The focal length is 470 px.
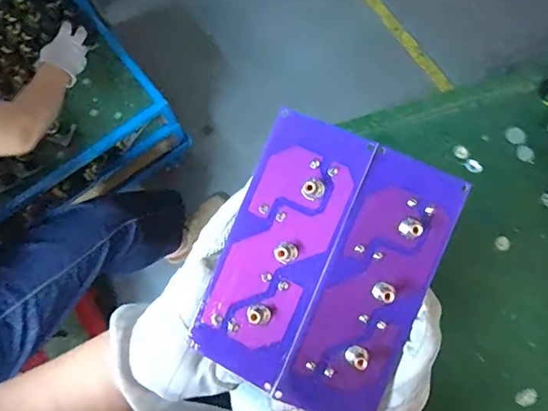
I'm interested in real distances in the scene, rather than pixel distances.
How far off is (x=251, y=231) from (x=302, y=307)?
4.7cm

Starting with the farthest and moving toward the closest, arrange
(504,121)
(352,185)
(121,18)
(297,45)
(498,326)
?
(297,45) → (121,18) → (504,121) → (498,326) → (352,185)

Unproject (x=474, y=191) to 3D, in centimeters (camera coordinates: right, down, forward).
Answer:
(20.9, -1.5, 48.0)

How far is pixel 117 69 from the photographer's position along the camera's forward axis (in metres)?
1.199

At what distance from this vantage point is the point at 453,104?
1.637ft

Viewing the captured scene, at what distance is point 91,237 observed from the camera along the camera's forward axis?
3.049 ft

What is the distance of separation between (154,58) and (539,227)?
5.233 ft

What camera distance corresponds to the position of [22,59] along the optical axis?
1169 mm

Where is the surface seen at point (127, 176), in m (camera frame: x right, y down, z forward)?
(-0.403, -0.080, 1.321)

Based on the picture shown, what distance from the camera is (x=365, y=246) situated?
0.237 metres

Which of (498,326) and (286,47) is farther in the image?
(286,47)

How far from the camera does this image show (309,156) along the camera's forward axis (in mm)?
238

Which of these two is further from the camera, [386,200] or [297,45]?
[297,45]

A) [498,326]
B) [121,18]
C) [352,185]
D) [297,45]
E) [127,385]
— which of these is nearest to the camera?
[352,185]

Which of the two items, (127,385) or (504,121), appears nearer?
(127,385)

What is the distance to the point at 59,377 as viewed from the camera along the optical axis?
316 millimetres

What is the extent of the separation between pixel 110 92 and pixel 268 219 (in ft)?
3.472

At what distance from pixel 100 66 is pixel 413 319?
3.750ft

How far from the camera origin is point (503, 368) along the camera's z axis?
1.441ft

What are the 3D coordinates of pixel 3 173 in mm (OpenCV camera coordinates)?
(-620, -74, 1116)

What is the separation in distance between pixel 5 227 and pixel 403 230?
112.9 cm

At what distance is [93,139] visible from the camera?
1157 mm

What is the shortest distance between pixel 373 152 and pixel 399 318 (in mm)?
86
